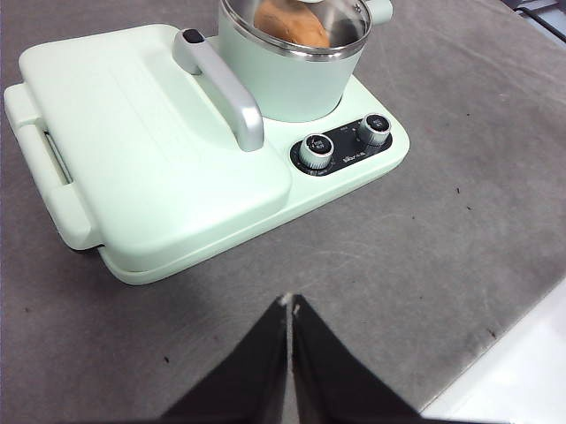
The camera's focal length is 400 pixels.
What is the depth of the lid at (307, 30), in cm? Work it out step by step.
Actual span ≈ 13.4 cm
Opposite edges: (238, 30), (370, 30)
Span in pixels = 370 − 238 = 132 px
Distance = focal length × actual span ÷ span in pixels = 400 × 13.4 ÷ 132 = 40.6 cm
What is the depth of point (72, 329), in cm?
33.4
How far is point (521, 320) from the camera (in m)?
0.429
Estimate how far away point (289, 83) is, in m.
0.396
